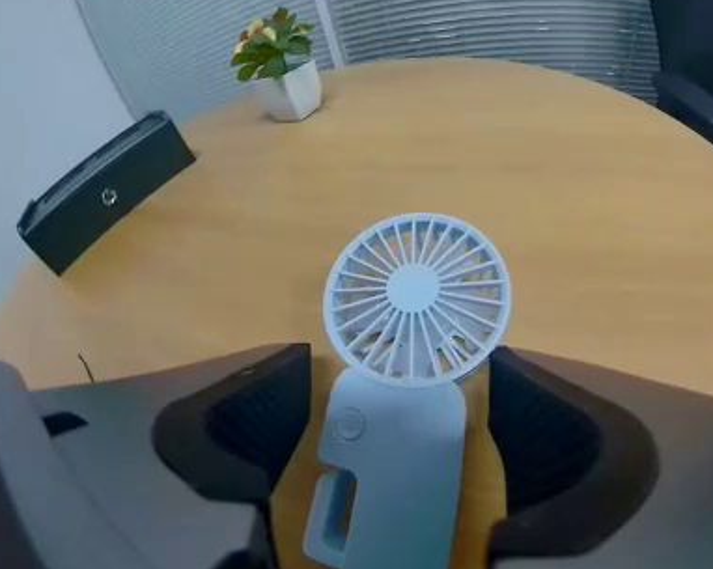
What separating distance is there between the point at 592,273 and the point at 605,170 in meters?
0.101

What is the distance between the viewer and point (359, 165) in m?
0.232

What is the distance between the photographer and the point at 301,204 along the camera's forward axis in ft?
0.722

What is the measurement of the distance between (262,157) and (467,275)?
11.24 inches

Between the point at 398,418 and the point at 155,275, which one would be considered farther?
the point at 155,275

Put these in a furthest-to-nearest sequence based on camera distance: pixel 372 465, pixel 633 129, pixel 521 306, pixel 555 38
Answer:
pixel 555 38 > pixel 633 129 > pixel 521 306 > pixel 372 465

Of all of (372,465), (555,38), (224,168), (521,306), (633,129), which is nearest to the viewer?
(372,465)

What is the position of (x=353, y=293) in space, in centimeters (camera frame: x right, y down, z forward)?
(-0.1, 0.3, 9.9)

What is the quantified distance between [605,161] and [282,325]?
0.842 feet

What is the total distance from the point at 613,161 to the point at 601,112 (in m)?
0.099

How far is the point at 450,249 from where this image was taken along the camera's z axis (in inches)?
3.62

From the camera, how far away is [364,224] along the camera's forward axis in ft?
0.612

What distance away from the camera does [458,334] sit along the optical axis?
85 millimetres

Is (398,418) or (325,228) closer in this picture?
(398,418)

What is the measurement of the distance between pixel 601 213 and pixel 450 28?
0.750 meters

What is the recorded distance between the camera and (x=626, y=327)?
0.329ft

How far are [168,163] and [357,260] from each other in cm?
37.0

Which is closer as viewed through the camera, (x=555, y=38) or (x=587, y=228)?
(x=587, y=228)

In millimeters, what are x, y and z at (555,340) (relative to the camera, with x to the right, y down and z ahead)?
(88, 30, 112)

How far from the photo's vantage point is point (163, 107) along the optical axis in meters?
0.962

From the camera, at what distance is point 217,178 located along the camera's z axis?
29.5cm

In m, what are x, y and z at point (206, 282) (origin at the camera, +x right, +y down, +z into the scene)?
(-0.108, 0.002, 0.200)

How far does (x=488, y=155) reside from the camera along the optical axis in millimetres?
191
